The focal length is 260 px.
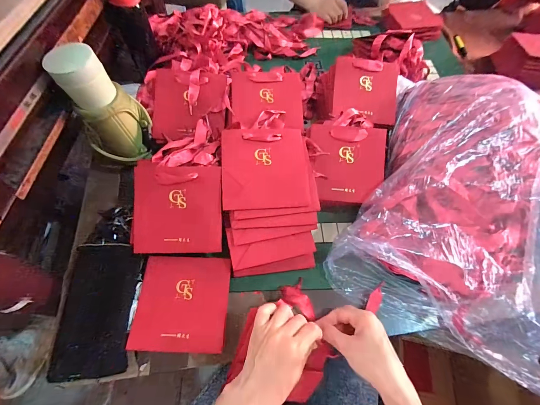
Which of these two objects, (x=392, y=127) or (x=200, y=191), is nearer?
(x=200, y=191)

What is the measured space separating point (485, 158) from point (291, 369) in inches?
17.00

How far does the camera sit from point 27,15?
1.148ft

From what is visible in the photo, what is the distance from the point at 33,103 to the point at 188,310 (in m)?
0.369

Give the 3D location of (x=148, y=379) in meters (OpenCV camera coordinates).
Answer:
(-0.362, 0.528, 0.771)

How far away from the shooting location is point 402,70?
2.193 ft

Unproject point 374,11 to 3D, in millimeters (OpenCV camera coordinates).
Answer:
(339, -618, 837)

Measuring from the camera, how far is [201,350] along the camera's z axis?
381 millimetres

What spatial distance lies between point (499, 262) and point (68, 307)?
0.672 m

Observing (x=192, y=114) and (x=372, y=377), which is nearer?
(x=372, y=377)

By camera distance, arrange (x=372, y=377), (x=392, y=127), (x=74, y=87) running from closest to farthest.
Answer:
(x=372, y=377), (x=74, y=87), (x=392, y=127)

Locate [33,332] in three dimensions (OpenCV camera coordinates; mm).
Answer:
(-694, 381, 759)

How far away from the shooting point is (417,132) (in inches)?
19.47

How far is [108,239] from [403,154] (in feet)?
1.857

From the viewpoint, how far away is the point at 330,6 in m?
0.788

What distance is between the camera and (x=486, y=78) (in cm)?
51.0

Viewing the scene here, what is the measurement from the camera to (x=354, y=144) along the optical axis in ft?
1.564

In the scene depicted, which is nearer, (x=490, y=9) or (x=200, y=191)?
(x=200, y=191)

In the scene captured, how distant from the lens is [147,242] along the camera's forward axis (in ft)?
1.345

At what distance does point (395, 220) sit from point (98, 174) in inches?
21.86

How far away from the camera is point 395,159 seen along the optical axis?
1.641 ft

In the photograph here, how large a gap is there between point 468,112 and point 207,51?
1.914 feet

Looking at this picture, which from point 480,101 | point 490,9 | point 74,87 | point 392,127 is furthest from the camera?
point 490,9
